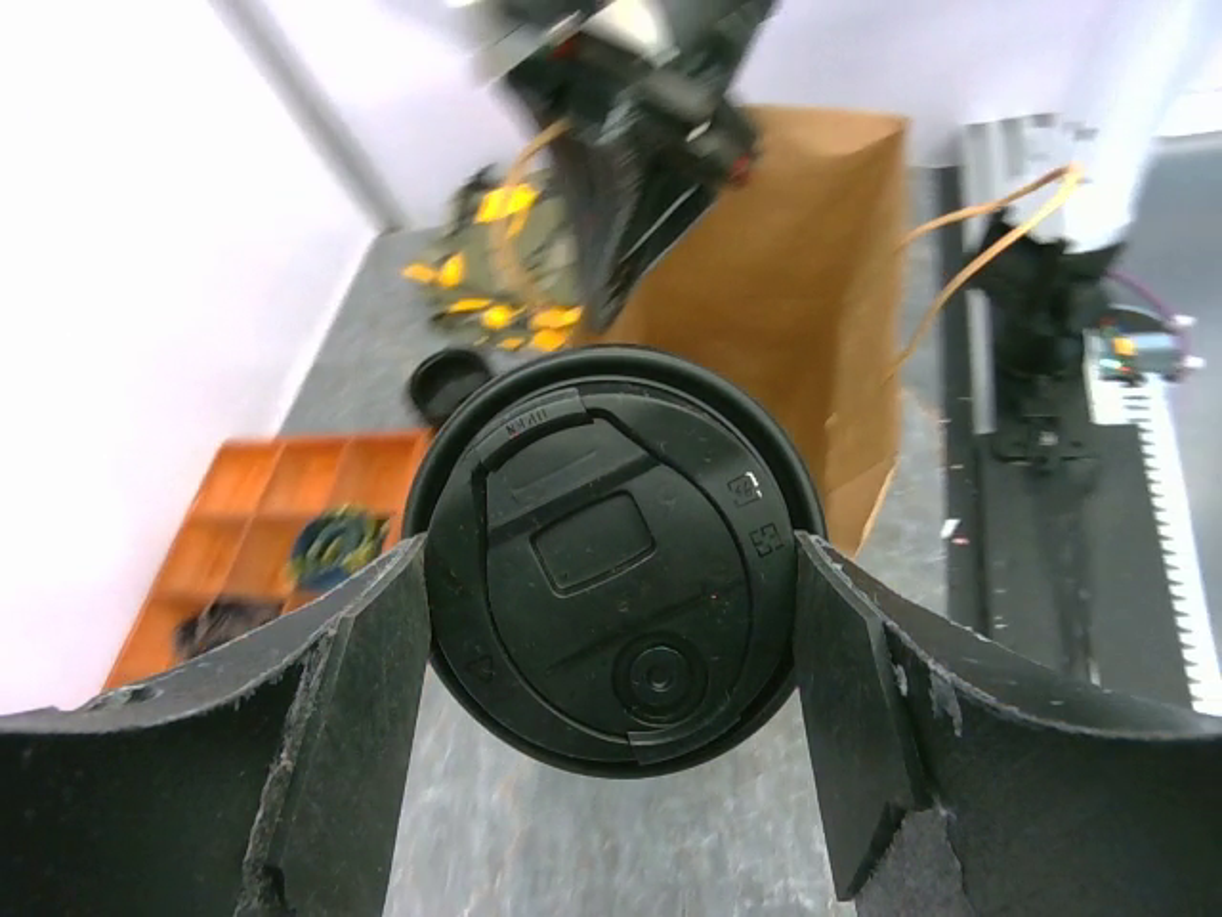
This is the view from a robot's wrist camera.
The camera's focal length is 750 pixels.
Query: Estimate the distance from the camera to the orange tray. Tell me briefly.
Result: 30.8 in.
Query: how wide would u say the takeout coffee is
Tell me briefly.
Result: Something like 3.0 in.
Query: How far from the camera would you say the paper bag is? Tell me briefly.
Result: It's roughly 17.7 in from the lens.
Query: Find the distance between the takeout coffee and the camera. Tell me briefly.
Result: Roughly 5.6 in.
